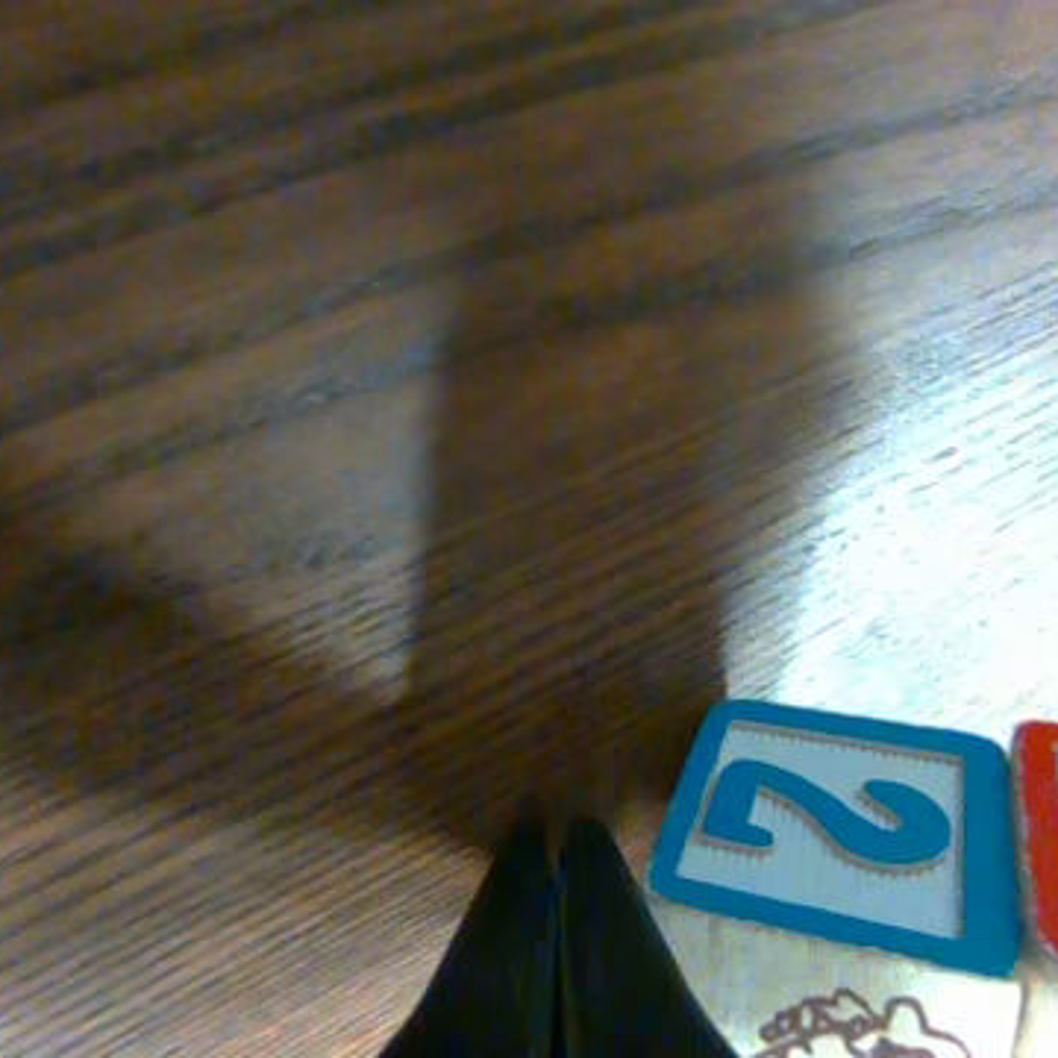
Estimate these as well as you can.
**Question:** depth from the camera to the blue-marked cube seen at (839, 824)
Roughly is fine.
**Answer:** 3 inches

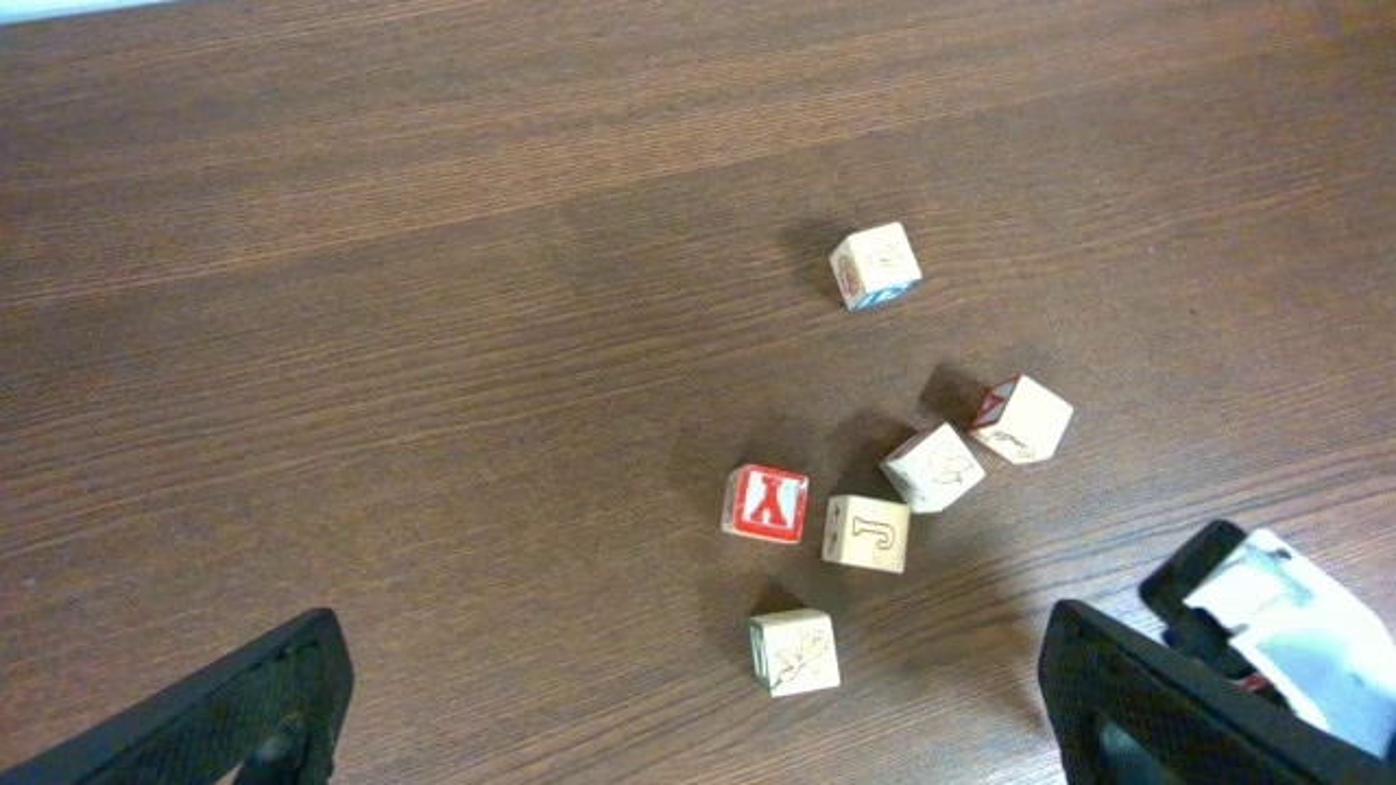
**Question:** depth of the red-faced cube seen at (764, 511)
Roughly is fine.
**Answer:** 12 inches

